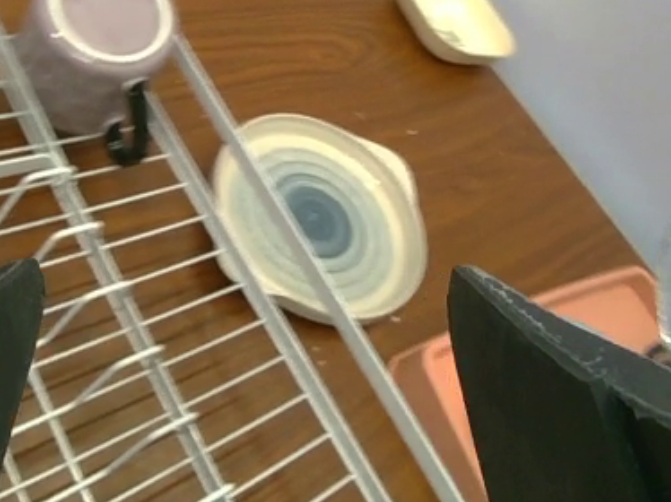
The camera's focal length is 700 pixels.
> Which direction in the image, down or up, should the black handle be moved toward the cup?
up
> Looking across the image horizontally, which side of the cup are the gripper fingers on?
right
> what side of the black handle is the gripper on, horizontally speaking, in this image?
right
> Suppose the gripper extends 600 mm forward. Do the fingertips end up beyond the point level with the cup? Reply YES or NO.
YES
